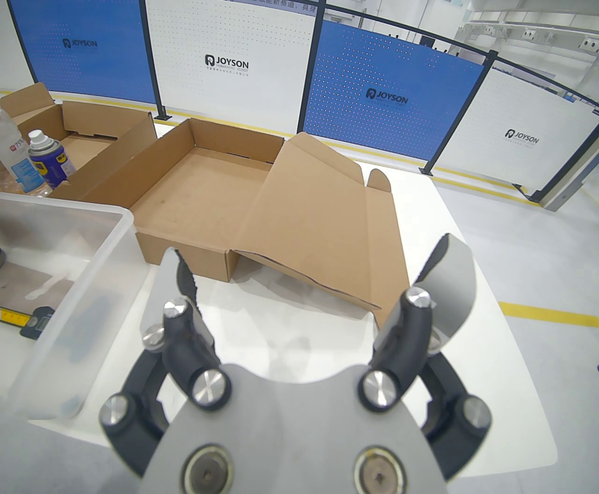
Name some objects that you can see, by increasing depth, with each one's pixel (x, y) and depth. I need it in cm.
- open cardboard box: [299, 208], 35.3 cm
- open cardboard box: [98, 139], 47.0 cm
- white partition panel: [245, 64], 199.3 cm
- blue partition panel: [368, 89], 201.9 cm
- white partition panel: [513, 130], 205.5 cm

